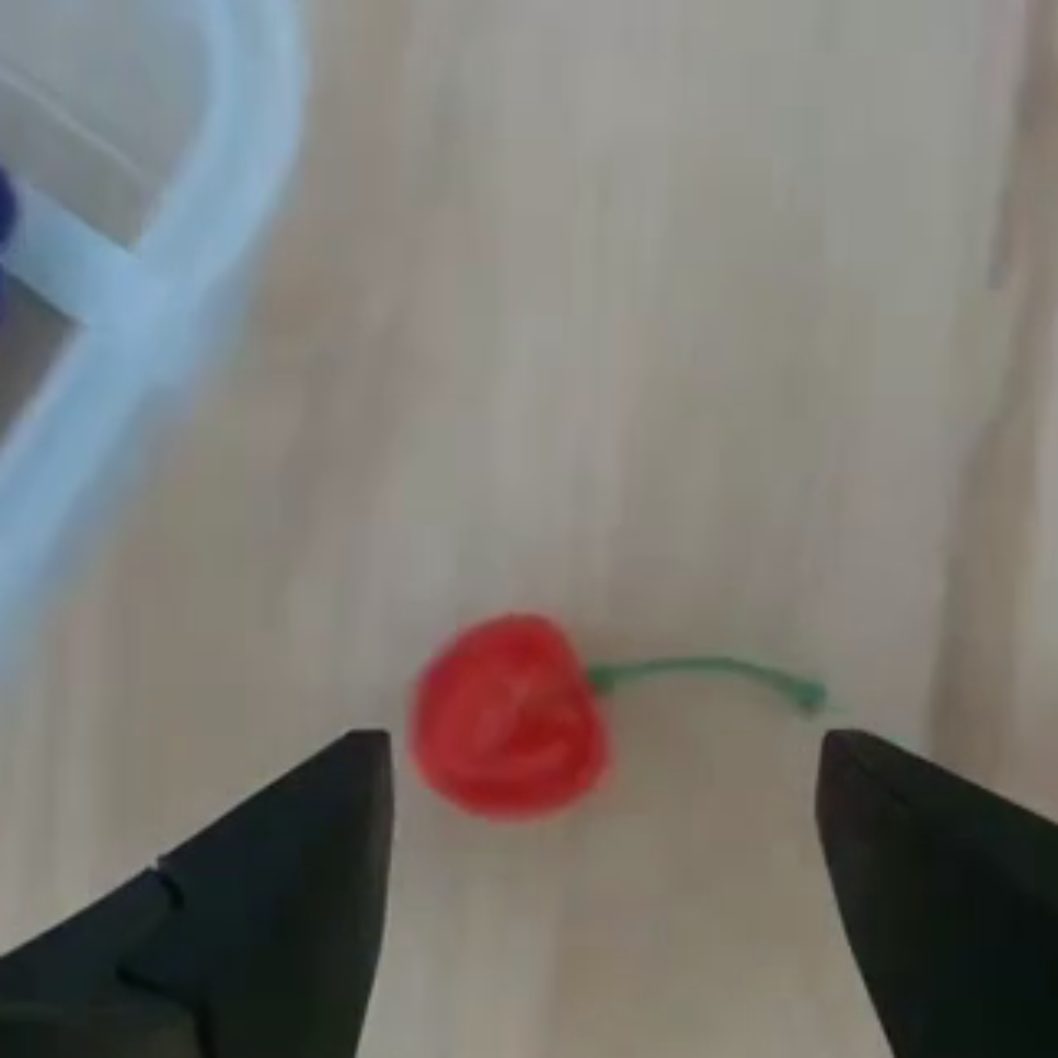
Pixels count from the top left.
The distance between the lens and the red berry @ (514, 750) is 0.130 m.
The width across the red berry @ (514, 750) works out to 0.023 m.
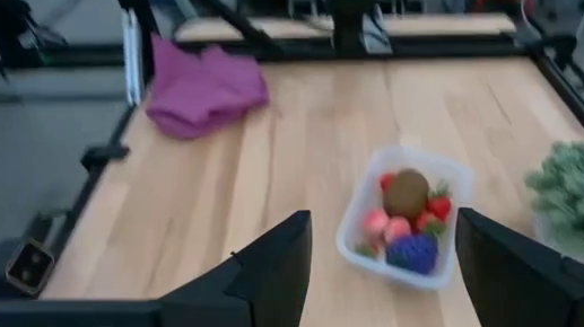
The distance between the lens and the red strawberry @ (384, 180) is 0.465 m.
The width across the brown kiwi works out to 0.049 m.
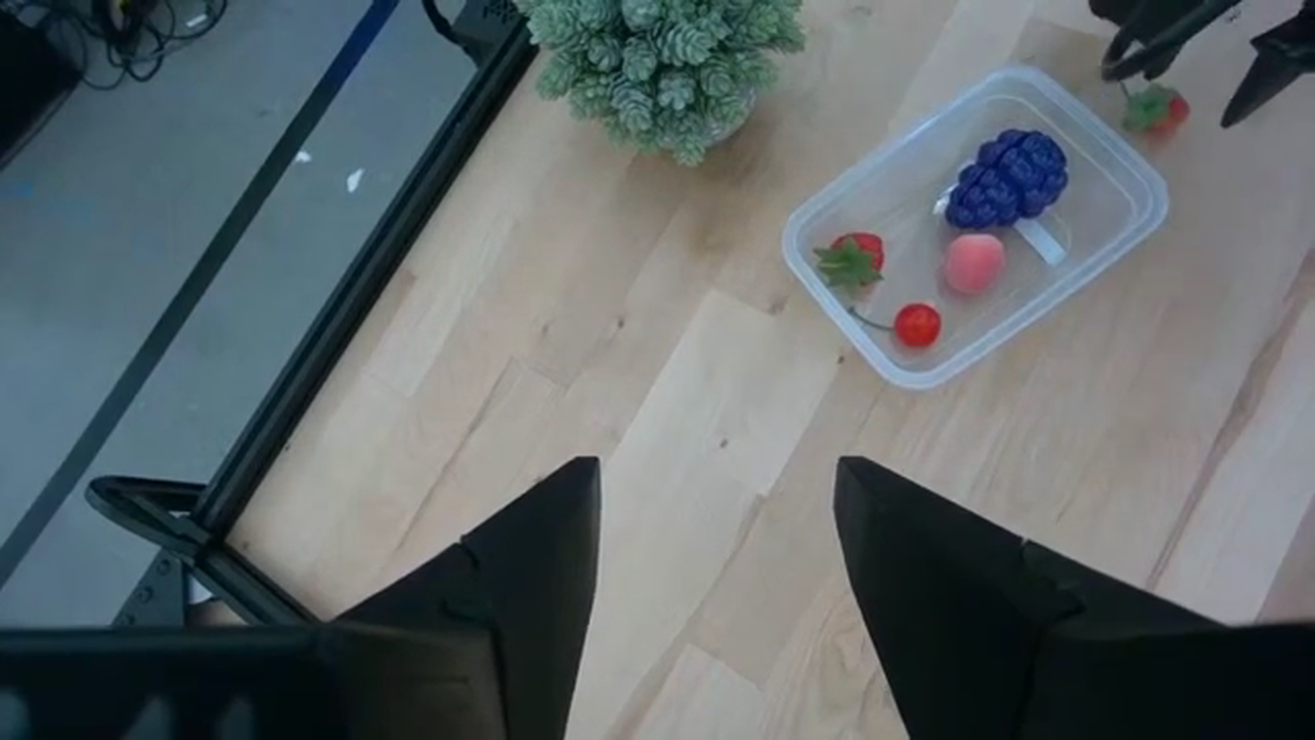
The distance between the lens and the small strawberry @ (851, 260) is 0.376 m.
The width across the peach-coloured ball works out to 0.030 m.
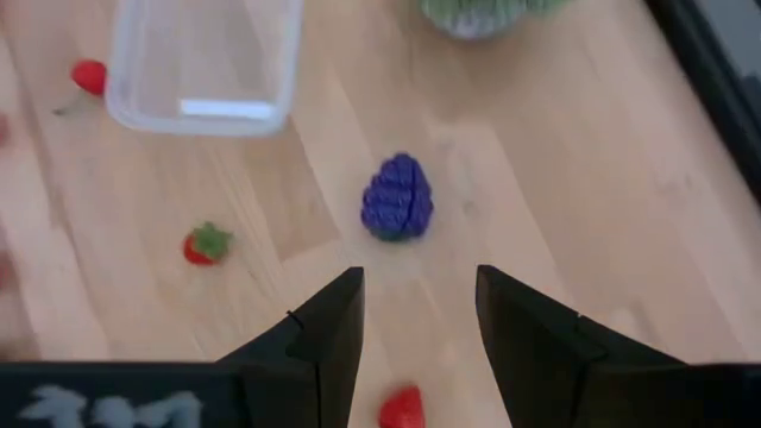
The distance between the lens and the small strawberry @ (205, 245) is 0.274 m.
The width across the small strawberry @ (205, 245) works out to 0.028 m.
